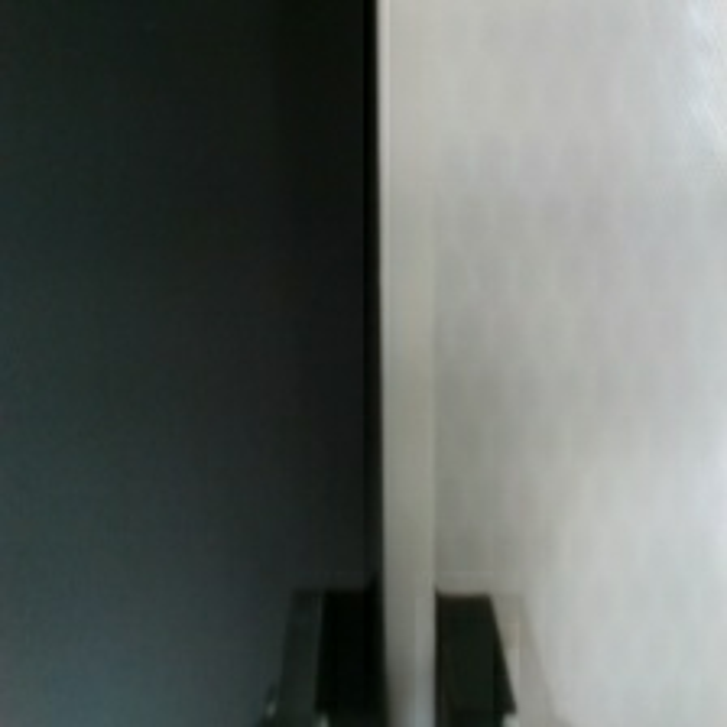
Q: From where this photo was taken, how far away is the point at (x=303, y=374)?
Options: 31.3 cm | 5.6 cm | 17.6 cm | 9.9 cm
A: 9.9 cm
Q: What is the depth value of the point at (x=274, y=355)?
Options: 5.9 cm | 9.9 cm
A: 9.9 cm
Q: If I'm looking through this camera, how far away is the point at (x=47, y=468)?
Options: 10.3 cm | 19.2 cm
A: 10.3 cm
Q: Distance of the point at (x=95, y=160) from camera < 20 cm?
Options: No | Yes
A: Yes
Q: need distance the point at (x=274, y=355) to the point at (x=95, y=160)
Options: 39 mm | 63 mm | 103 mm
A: 39 mm
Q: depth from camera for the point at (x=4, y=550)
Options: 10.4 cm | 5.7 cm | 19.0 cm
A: 10.4 cm
